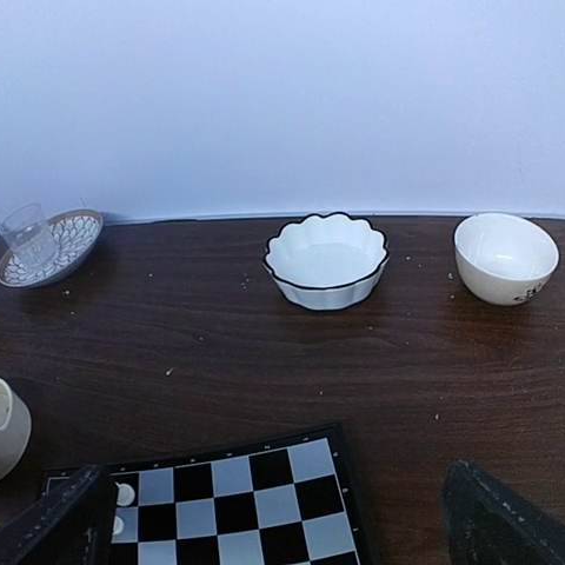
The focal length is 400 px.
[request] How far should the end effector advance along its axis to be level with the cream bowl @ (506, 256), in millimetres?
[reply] 319 mm in the pointing direction.
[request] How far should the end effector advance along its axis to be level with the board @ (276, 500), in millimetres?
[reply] 116 mm in the pointing direction.
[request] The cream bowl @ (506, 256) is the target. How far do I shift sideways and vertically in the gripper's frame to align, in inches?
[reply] It's 10.4 in to the right and 2.0 in down.
